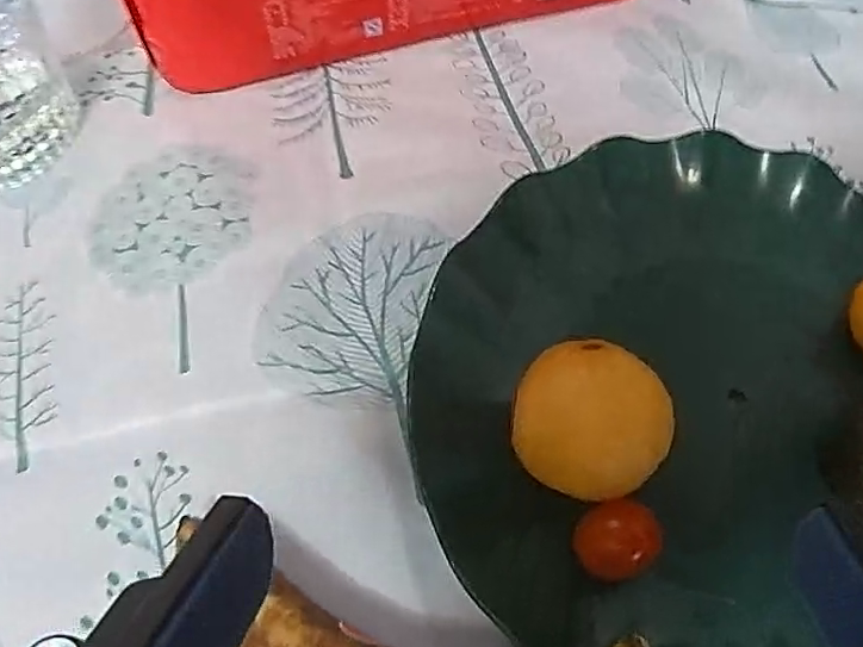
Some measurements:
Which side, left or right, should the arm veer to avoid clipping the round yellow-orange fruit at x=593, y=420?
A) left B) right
A) left
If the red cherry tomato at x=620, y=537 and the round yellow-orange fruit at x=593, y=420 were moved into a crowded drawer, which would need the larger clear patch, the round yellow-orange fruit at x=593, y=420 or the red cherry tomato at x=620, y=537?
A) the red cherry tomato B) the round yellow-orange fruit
B) the round yellow-orange fruit
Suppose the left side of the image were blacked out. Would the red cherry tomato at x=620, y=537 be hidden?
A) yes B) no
B) no
